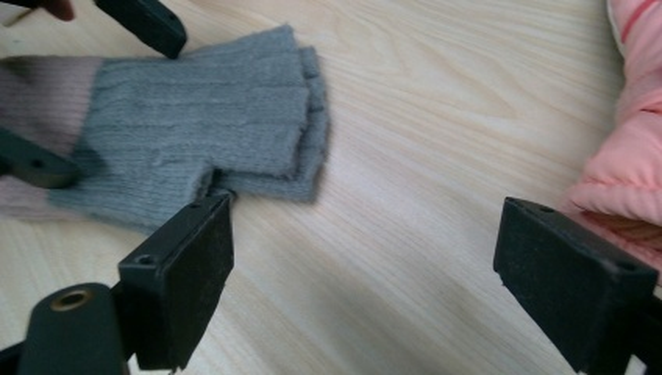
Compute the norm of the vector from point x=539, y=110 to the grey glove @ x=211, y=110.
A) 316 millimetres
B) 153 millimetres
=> B)
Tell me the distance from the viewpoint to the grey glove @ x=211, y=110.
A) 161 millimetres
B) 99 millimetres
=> A)
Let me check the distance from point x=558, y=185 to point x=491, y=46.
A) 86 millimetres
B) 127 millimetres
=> A)
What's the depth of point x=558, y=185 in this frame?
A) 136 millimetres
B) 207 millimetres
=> A)
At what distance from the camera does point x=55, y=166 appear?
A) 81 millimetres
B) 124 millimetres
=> B)
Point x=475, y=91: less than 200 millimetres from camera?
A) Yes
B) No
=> A)
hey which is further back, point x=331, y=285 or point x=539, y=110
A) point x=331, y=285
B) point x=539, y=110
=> B)
